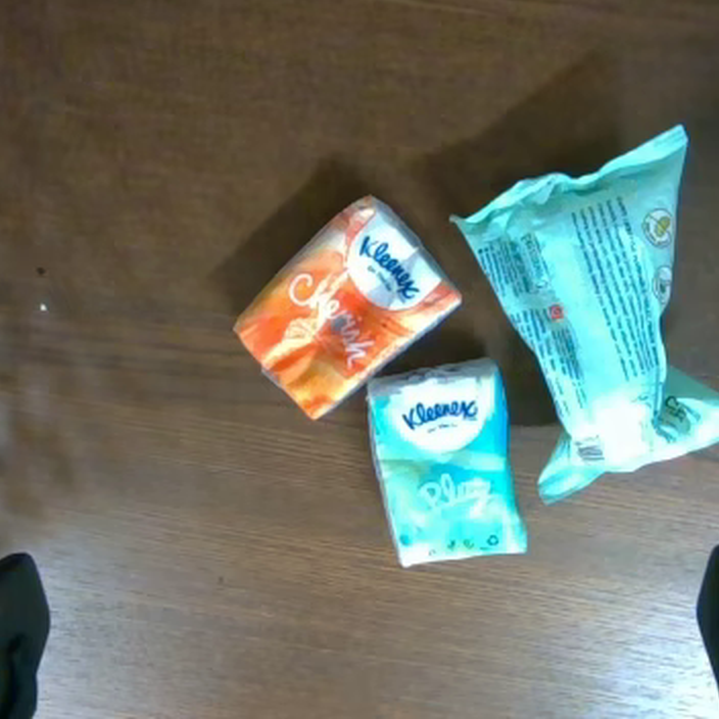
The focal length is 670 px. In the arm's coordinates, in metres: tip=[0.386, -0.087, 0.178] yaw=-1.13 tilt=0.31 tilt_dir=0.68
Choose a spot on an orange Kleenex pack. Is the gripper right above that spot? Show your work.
Orange Kleenex pack: at (360, 293)
Going straight down, the gripper lands at: (408, 375)
Gap right in the picture ~ -0.019 m
Gap up in the picture ~ 0.031 m
Picture right, in the arm's axes = (cos(yaw), sin(yaw)) = (cos(-1.13), sin(-1.13)) = (0.427, -0.904)
Picture up, in the arm's axes = (-sin(yaw), cos(yaw)) = (0.904, 0.427)
Move = gap right * picture right + gap up * picture up = -0.019 * (0.427, -0.904) + 0.031 * (0.904, 0.427) = (0.020, 0.030) m
Goal = tip + move = (0.386, -0.087) + (0.020, 0.030) = (0.406, -0.057) m
Length of the move = sqrt(0.020**2 + 0.030**2) = 0.036 m
Lined up (within 0.02 m)? 0.036 >= 0.02, so no
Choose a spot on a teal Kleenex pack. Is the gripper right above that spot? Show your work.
Teal Kleenex pack: at (438, 409)
Going straight down, the gripper lands at: (408, 375)
Gap right in the picture ~ 0.012 m
Gap up in the picture ~ -0.012 m
Picture right, in the arm's axes = (cos(yaw), sin(yaw)) = (cos(-1.13), sin(-1.13)) = (0.427, -0.904)
Picture up, in the arm's axes = (-sin(yaw), cos(yaw)) = (0.904, 0.427)
Move = gap right * picture right + gap up * picture up = 0.012 * (0.427, -0.904) + (-0.012) * (0.904, 0.427) = (-0.006, -0.016) m
Goal = tip + move = (0.386, -0.087) + (-0.006, -0.016) = (0.380, -0.103) m
Length of the move = sqrt((-0.006)**2 + (-0.016)**2) = 0.017 m
Lined up (within 0.02 m)? 0.017 < 0.02, so yes
